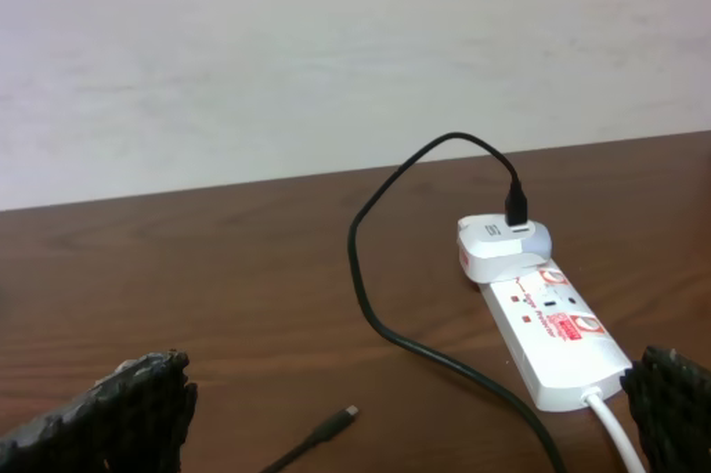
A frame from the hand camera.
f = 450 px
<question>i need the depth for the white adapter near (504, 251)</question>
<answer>About 34.0 cm</answer>
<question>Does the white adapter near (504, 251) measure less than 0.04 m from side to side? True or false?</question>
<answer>False</answer>
